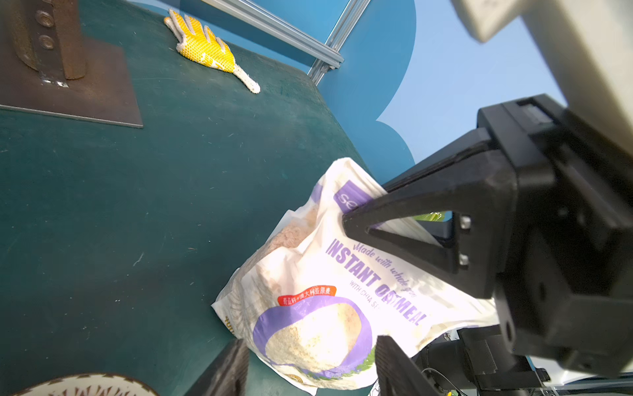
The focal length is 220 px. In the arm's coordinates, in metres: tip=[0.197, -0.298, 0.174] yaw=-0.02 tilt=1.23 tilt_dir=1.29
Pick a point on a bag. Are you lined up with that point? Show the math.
Bag: at (319, 292)
Where the gripper would land if it went straight down: (206, 373)
Error right in the image ≈ 0.024 m
Error up in the image ≈ 0.031 m
Image right, in the arm's axes = (cos(yaw), sin(yaw)) = (cos(-0.02), sin(-0.02)) = (1.000, -0.020)
Image up, in the arm's axes = (-sin(yaw), cos(yaw)) = (0.020, 1.000)
Move = error right × image right + error up × image up = 0.024 × (1.000, -0.020) + 0.031 × (0.020, 1.000) = (0.025, 0.031) m
New position = tip + move = (0.197, -0.298) + (0.025, 0.031) = (0.222, -0.267) m
Distance to move = √(0.025² + 0.031²) = 0.040 m
Lined up (within 0.02 m)? 0.040 ≥ 0.02, so no
